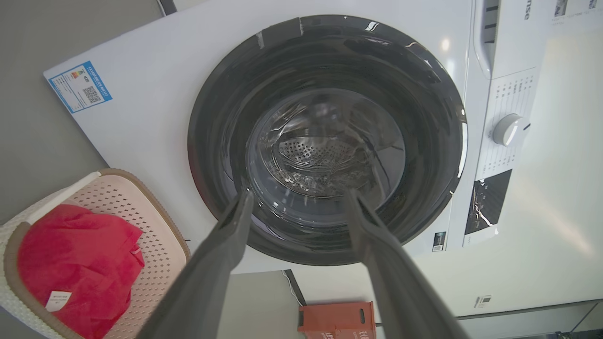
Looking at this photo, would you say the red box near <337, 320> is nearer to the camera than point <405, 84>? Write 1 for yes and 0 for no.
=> 0
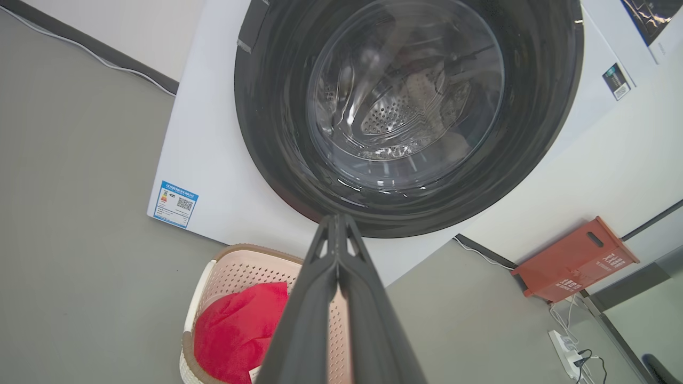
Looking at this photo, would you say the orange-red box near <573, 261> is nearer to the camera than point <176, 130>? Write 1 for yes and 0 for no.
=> 0
